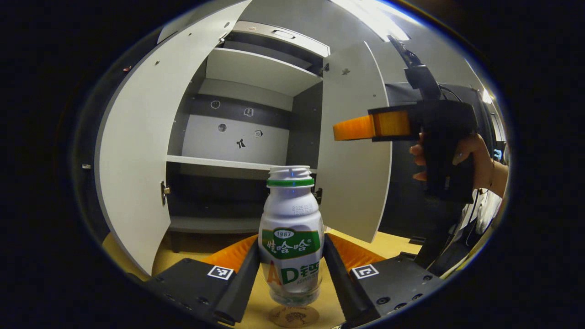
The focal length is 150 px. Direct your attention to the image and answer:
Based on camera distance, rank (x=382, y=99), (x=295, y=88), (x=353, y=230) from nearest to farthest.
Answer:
(x=382, y=99), (x=353, y=230), (x=295, y=88)

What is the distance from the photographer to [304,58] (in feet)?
1.800

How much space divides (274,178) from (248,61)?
60.3 cm

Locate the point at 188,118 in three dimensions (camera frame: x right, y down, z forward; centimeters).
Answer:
(-43.8, -23.2, 47.2)

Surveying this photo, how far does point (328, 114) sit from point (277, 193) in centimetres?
47.1

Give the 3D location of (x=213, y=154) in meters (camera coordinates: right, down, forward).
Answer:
(-0.344, -0.064, 0.576)

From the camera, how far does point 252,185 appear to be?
66.4 centimetres

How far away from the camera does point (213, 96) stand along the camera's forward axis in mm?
536

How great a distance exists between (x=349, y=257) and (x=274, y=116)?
2.388ft

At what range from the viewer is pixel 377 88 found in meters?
0.309

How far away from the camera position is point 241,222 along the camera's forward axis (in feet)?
1.376

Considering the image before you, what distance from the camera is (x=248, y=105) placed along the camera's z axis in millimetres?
626

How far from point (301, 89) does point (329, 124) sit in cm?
34.1

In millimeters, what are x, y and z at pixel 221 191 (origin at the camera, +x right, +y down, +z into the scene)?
(-316, 124, 598)

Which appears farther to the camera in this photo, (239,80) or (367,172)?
(239,80)

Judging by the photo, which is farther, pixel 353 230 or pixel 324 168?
pixel 324 168

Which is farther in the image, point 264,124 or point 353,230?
point 264,124

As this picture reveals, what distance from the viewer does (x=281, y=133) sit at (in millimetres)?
731

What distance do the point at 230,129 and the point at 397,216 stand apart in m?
1.474

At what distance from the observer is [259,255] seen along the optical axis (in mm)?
111

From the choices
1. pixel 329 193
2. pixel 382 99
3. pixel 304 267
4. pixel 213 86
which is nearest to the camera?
pixel 304 267

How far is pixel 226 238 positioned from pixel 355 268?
23.64 inches

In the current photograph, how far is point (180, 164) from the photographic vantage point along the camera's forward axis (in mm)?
491
